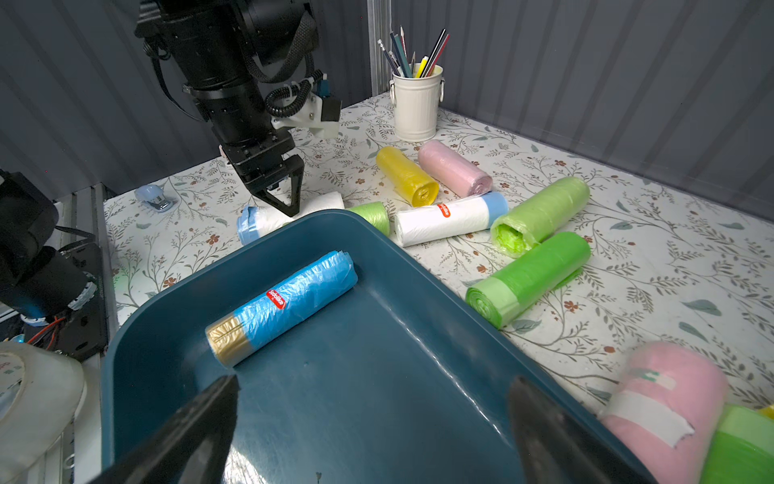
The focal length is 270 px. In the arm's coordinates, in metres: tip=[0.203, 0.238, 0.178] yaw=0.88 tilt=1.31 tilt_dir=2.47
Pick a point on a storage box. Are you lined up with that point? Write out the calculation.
Storage box: at (419, 335)
Spot straight below the gripper: below the image
Gap right in the image: about 0.035 m
Gap up in the image: about 0.107 m
Image right, in the arm's axes = (cos(yaw), sin(yaw)) = (cos(0.88), sin(0.88)) = (0.637, 0.771)
Image up, in the arm's axes = (-sin(yaw), cos(yaw)) = (-0.771, 0.637)
Move = gap right * image right + gap up * image up = 0.035 * (0.637, 0.771) + 0.107 * (-0.771, 0.637) = (-0.060, 0.095) m
Goal = tip + move = (0.203, 0.238) + (-0.060, 0.095) = (0.143, 0.333) m
Length of the move = sqrt((-0.060)^2 + 0.095^2) = 0.112 m
Lined up (within 0.02 m)? 0.112 >= 0.02, so no
